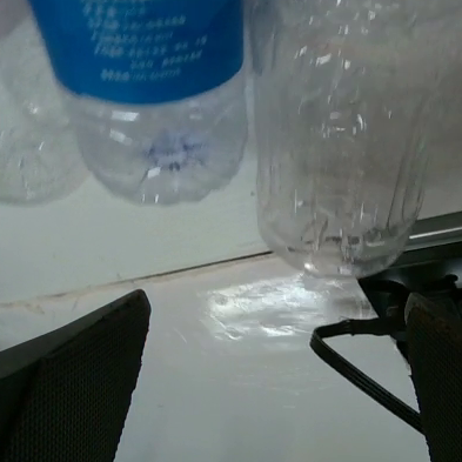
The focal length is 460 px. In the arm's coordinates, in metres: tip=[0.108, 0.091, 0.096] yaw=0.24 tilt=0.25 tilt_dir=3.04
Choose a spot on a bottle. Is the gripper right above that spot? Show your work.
Bottle: at (145, 37)
Going straight down, the gripper lands at: (327, 152)
Offset right in the picture: about -0.043 m
Offset up in the picture: about 0.070 m
Picture right, in the arm's axes = (cos(yaw), sin(yaw)) = (cos(0.24), sin(0.24)) = (0.971, 0.238)
Picture up, in the arm's axes = (-sin(yaw), cos(yaw)) = (-0.238, 0.971)
Move = offset right * picture right + offset up * picture up = -0.043 * (0.971, 0.238) + 0.070 * (-0.238, 0.971) = (-0.058, 0.058) m
Target = tip + move = (0.108, 0.091) + (-0.058, 0.058) = (0.050, 0.149) m
Length of the move = sqrt((-0.058)^2 + 0.058^2) = 0.082 m
Lined up (within 0.02 m)? 0.082 >= 0.02, so no
